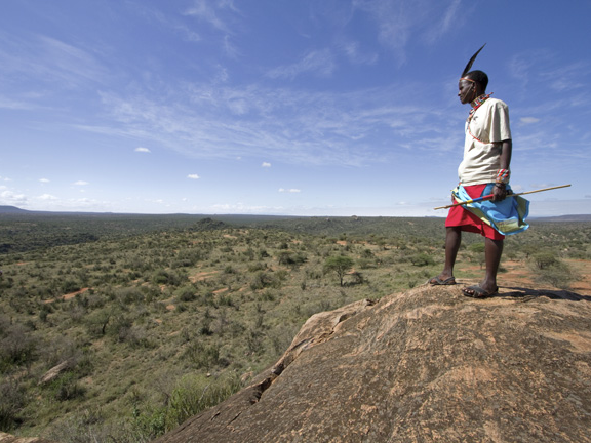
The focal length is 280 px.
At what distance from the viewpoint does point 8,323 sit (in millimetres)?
13378

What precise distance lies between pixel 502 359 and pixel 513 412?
46 centimetres

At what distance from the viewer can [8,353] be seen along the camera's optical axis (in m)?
10.2

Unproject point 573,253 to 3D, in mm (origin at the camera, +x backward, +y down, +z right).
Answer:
(-21675, 2513, 21220)

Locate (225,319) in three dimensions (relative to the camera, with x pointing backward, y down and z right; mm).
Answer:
(-12368, 4298, -3061)

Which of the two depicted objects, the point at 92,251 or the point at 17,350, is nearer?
the point at 17,350

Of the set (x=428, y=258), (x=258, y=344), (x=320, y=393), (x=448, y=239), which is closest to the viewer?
(x=320, y=393)

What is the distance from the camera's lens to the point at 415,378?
2.03 metres

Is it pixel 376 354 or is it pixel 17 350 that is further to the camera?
pixel 17 350

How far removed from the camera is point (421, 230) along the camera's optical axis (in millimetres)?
64673

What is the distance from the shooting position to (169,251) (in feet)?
105

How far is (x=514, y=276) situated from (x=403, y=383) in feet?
49.3

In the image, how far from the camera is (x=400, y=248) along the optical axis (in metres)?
28.6

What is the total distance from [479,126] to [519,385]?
2297 millimetres

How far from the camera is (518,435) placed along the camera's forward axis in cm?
144

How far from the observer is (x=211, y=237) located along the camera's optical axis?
1670 inches

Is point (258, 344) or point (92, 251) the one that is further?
point (92, 251)

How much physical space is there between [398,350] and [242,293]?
597 inches

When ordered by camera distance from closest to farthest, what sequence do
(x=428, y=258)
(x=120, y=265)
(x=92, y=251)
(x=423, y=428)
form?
(x=423, y=428)
(x=428, y=258)
(x=120, y=265)
(x=92, y=251)

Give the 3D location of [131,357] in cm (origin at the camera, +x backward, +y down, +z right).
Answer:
(-1006, 484, -580)

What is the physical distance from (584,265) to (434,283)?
1978 centimetres

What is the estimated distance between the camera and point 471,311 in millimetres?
2574

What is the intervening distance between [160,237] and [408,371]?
48.0 meters
